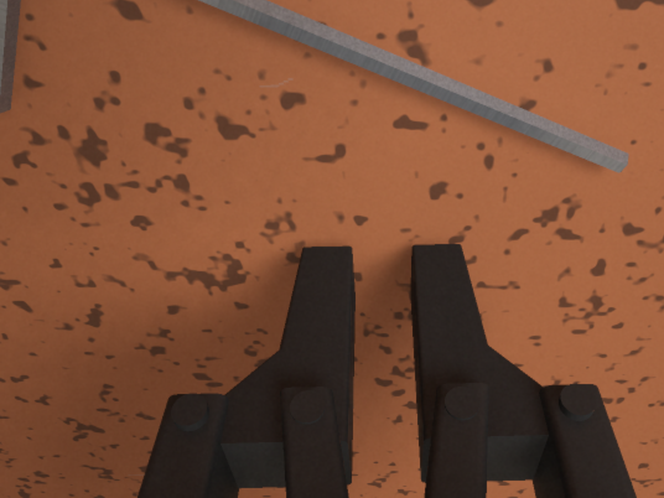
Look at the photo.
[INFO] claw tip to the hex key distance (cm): 5
